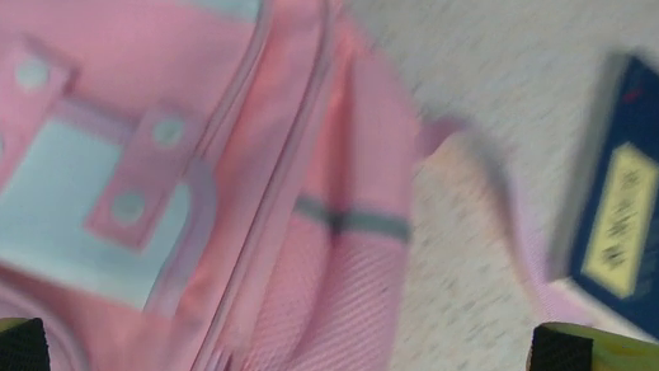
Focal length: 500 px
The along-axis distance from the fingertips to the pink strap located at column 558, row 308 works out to 5.5 inches.
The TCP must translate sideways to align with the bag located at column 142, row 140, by 2.2 inches left.
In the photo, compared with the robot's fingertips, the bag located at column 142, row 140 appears higher.
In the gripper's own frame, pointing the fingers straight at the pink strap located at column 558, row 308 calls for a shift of 6.0 inches right and 4.8 inches down.
